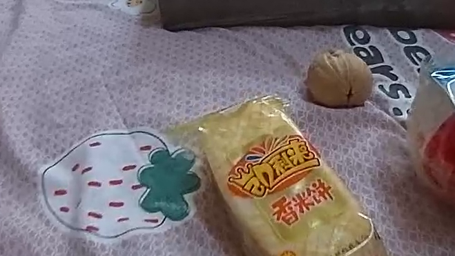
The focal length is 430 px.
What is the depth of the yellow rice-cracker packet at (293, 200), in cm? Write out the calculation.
Real size ~ 4.0 cm
Opposite edges: (238, 227), (339, 179)
Size in pixels = sqrt((339 - 238)**2 + (227 - 179)**2) = 112 px
Distance = focal length * real size / size in pixels = 430 * 4.0 / 112 = 15.4 cm
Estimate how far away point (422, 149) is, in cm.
15.5
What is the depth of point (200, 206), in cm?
17.1
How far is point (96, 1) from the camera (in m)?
0.274
